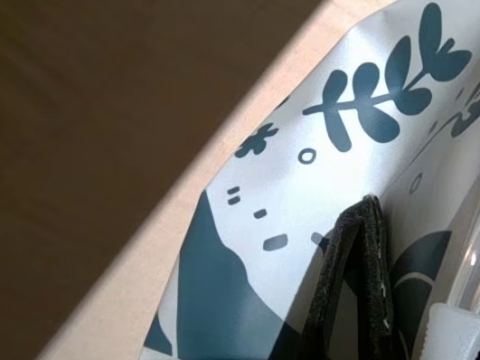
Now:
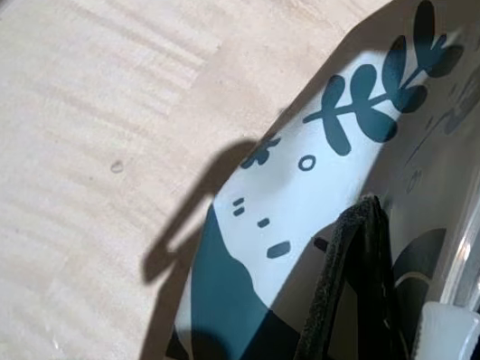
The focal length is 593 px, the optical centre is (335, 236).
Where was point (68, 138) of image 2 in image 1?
hidden
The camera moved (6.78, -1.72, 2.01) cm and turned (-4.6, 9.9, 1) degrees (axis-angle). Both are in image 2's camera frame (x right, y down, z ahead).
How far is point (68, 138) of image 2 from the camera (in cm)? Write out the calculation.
Same point in image 1: hidden, so can't triangulate
Estimated depth ≈ 22.9 cm
